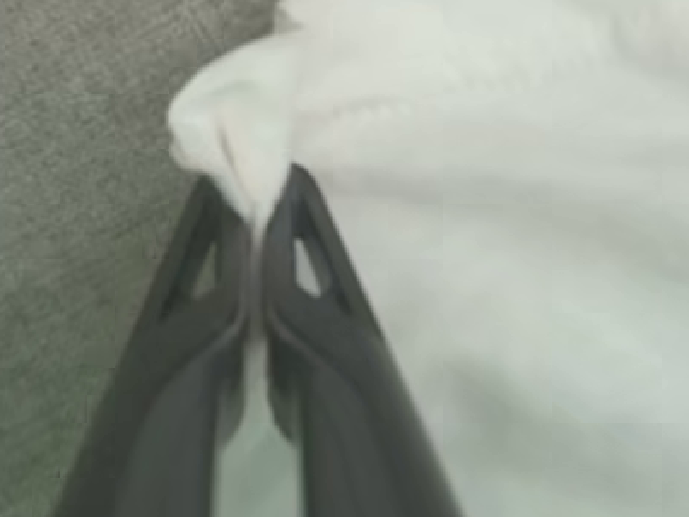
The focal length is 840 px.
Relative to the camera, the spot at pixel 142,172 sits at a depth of 11.0cm.
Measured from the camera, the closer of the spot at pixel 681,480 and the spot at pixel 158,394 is the spot at pixel 158,394.
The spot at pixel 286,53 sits 10.7cm from the camera.
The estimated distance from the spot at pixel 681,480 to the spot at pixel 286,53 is 7.6cm.
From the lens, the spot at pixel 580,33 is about 11.5cm away.
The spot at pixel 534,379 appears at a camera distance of 11.5cm.
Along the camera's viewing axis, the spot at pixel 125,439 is 6.8cm out.
